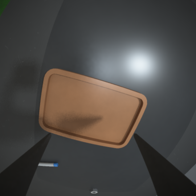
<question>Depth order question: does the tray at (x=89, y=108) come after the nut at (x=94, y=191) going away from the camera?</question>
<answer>nope</answer>
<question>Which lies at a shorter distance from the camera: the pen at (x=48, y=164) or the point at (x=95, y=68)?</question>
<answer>the point at (x=95, y=68)</answer>
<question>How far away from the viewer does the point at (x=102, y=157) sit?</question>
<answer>about 19.7cm</answer>
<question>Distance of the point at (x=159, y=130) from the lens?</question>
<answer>about 18.7cm</answer>
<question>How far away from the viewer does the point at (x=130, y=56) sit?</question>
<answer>about 14.5cm</answer>
